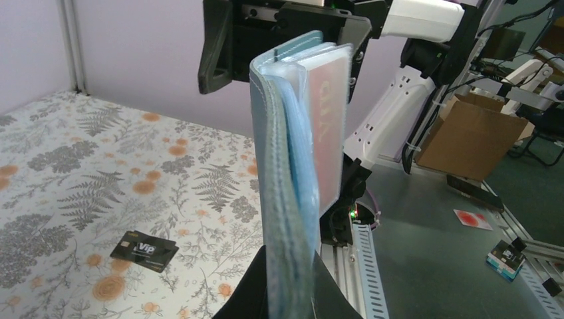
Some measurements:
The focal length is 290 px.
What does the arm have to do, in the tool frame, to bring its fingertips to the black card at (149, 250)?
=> Left 22.3 cm, down 26.2 cm, forward 28.5 cm.
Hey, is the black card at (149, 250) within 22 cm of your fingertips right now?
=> No.
